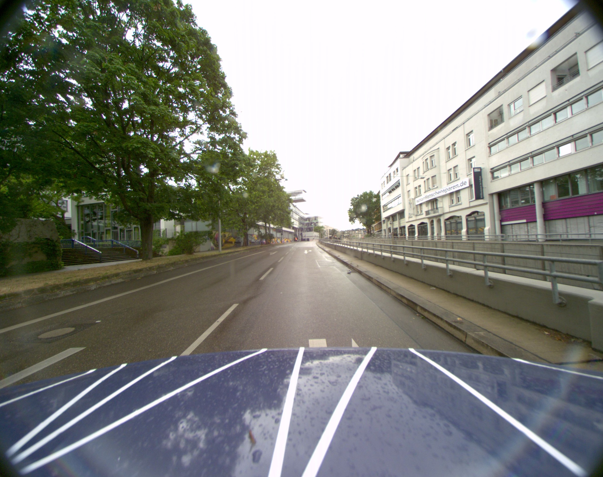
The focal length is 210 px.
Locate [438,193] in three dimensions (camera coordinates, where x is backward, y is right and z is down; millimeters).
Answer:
(-33805, 21757, -7141)

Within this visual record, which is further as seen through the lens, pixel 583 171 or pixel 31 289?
pixel 583 171

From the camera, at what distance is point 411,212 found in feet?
139

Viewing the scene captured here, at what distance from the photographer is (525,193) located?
25.3 metres

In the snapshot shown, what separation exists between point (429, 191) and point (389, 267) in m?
34.8

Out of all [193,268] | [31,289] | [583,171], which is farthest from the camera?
[583,171]

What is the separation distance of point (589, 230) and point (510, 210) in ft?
22.4

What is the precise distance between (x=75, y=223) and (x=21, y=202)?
38352 mm

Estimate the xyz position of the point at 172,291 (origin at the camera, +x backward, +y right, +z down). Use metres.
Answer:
(-7.30, -4.44, 1.84)

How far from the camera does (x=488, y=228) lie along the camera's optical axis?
25.8 metres

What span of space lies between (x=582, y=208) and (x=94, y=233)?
198ft

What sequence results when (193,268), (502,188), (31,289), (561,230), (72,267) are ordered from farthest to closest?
(502,188)
(561,230)
(72,267)
(193,268)
(31,289)

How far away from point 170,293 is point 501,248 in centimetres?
1657

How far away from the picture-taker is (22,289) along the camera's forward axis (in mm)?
7081

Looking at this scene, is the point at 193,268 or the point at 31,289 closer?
the point at 31,289

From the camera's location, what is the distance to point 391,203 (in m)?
53.9

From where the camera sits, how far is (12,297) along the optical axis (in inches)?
242

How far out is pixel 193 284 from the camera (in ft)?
27.6

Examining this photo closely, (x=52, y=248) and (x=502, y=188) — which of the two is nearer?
(x=52, y=248)

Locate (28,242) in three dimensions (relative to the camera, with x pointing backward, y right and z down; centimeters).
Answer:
(-1354, -1726, 24)

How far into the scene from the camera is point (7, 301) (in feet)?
19.3

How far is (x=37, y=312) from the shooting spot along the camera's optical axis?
5.62 m

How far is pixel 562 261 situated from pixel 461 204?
2461 cm
